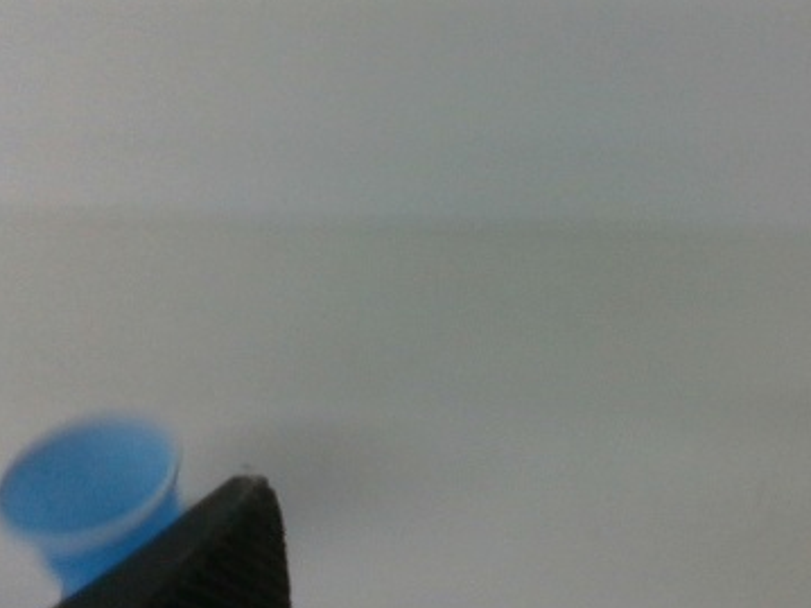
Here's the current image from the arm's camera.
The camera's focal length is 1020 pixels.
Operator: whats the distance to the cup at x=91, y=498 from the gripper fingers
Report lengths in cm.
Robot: 37.1 centimetres
